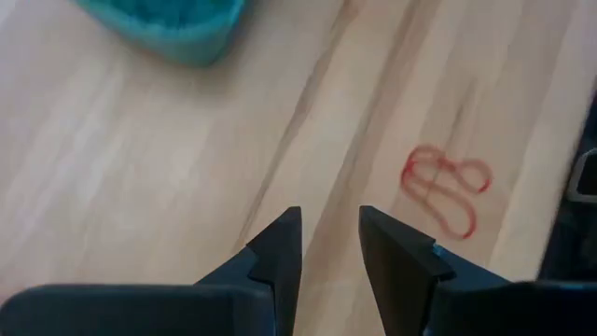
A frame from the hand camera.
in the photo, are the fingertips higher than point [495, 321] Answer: yes
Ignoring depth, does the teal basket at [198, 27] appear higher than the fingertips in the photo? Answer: yes
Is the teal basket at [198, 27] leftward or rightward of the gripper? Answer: left
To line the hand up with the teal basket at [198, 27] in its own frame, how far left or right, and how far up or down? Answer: left: 2.4 in, then up: 2.8 in
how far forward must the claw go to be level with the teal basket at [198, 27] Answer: about 2.6 in
